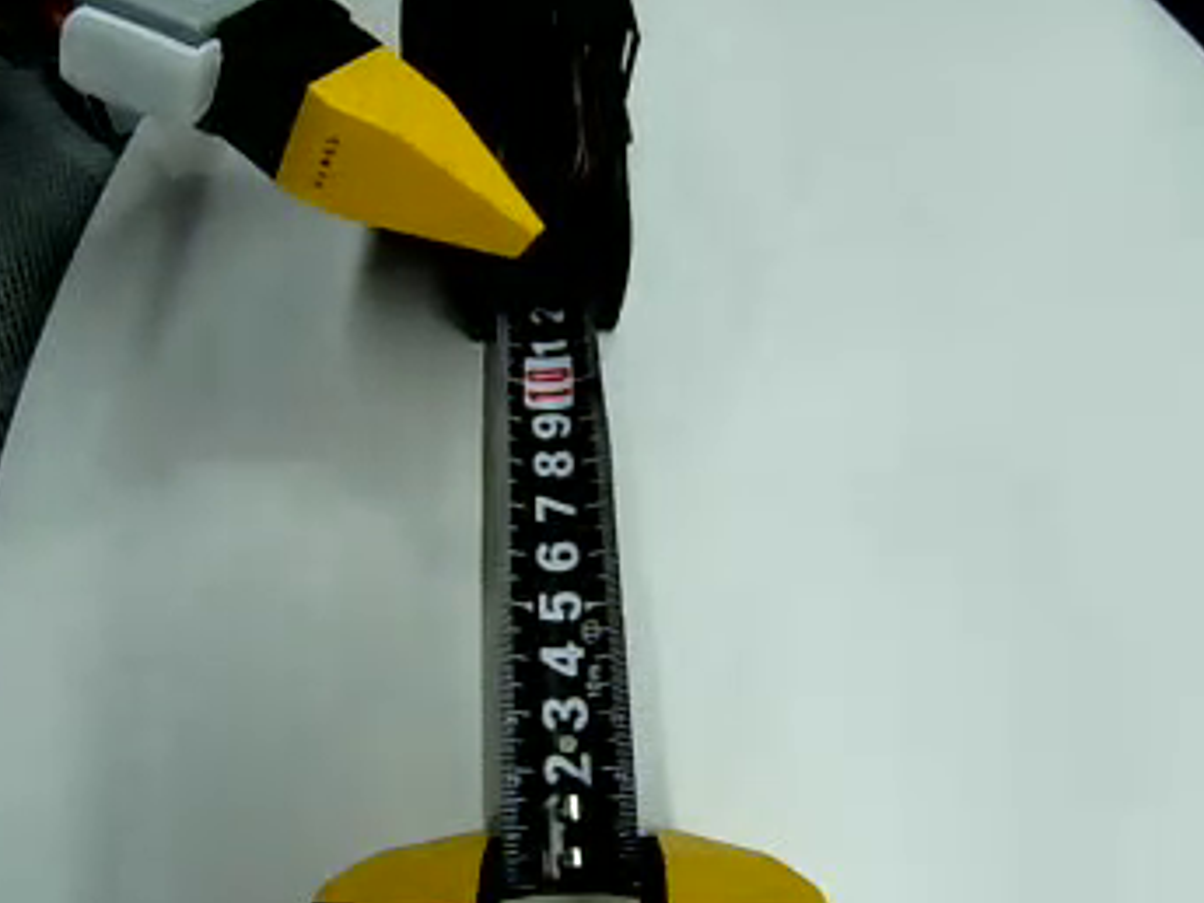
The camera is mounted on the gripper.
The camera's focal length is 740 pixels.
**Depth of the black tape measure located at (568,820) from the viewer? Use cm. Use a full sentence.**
The black tape measure located at (568,820) is at a depth of 10.8 cm.

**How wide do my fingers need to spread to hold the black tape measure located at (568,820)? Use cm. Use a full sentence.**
The width of the black tape measure located at (568,820) is 2.3 cm.

